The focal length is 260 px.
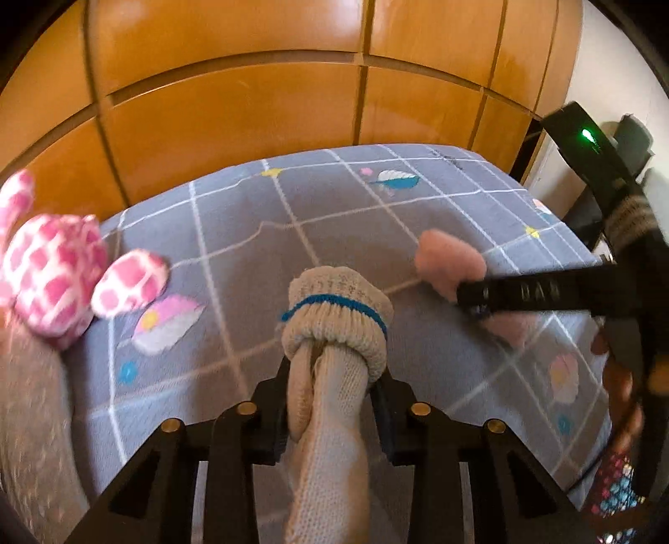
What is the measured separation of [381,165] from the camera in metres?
0.33

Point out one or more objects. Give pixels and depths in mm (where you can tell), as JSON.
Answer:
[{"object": "patterned cushion", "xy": [29, 401]}, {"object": "grey checked bedspread", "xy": [234, 234], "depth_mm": 226}, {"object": "pink-and-white spotted plush toy", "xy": [54, 275]}, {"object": "pink cloth", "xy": [450, 261], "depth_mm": 167}]

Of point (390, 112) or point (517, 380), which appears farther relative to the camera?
point (390, 112)

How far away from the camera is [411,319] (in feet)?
0.61

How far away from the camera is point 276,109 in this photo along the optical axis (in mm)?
293

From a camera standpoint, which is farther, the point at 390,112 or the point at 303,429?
the point at 390,112

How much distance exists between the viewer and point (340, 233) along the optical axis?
236 millimetres

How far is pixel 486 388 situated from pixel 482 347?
3.4 cm

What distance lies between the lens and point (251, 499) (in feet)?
0.14

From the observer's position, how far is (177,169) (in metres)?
0.28

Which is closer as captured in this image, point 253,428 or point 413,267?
point 253,428

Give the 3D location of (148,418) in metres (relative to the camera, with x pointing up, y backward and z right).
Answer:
(-0.083, -0.120, -0.120)

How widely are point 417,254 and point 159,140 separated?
343 mm

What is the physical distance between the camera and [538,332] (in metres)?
0.18

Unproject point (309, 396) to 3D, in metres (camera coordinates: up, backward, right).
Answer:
(-0.033, -0.076, -0.007)

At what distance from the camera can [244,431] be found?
6.3 centimetres

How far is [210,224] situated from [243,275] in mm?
82

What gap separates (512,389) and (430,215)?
203mm
